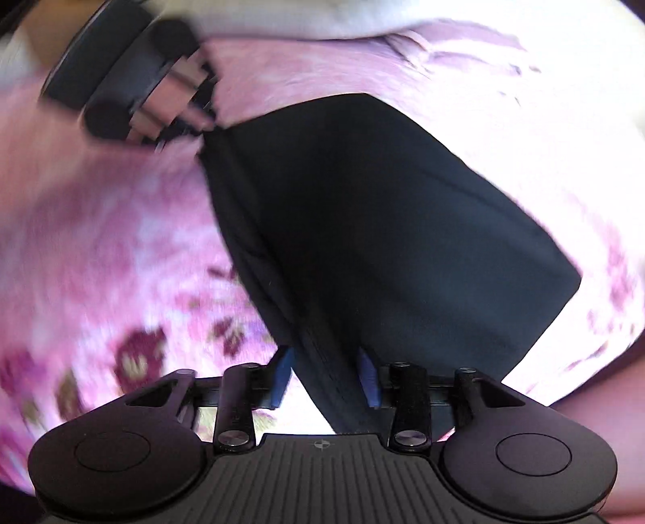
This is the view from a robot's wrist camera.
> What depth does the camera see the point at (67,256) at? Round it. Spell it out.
nineteen centimetres
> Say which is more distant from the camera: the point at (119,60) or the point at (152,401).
the point at (119,60)
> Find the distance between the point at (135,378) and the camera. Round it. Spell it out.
seventeen centimetres
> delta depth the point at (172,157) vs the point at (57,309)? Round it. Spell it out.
ten centimetres
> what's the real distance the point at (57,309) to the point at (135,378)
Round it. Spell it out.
nine centimetres
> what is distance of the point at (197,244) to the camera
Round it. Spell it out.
twenty-three centimetres
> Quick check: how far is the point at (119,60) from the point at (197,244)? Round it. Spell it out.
seventeen centimetres
